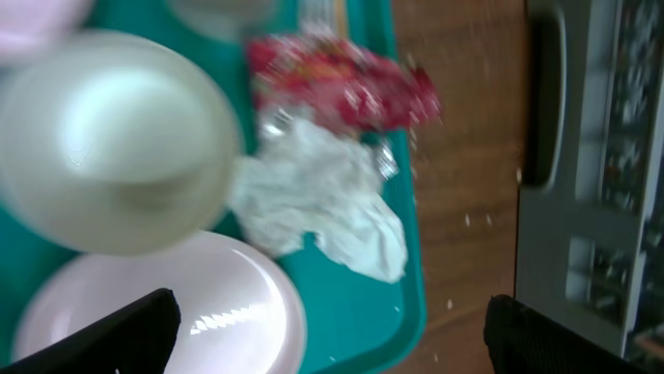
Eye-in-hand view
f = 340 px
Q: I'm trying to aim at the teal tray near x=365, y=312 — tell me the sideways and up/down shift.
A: In the plane normal to the approach direction, the tool must move to align with the teal tray near x=365, y=312 by 1.2 in to the right and 6.5 in down.
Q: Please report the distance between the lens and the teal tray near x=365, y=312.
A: Judging by eye, the teal tray near x=365, y=312 is 12.1 in from the camera.
